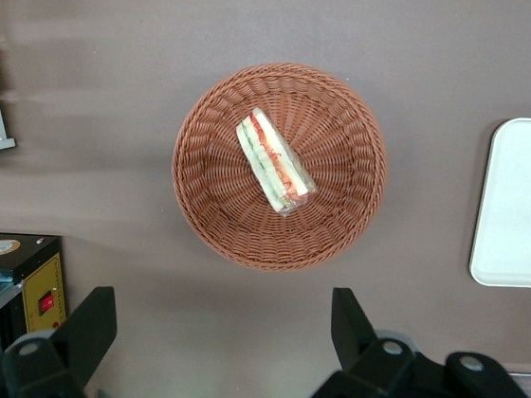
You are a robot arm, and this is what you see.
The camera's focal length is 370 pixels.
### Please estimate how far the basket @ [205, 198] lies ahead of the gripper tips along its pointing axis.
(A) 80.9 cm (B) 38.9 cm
B

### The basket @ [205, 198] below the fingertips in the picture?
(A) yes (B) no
B

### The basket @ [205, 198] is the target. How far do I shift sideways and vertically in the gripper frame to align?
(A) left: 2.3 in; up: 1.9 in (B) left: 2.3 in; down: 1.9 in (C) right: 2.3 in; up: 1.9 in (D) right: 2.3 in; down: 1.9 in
B

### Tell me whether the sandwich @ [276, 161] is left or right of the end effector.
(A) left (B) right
B

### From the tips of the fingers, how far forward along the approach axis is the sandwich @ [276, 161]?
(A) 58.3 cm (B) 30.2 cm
B

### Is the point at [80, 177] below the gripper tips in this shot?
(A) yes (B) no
B

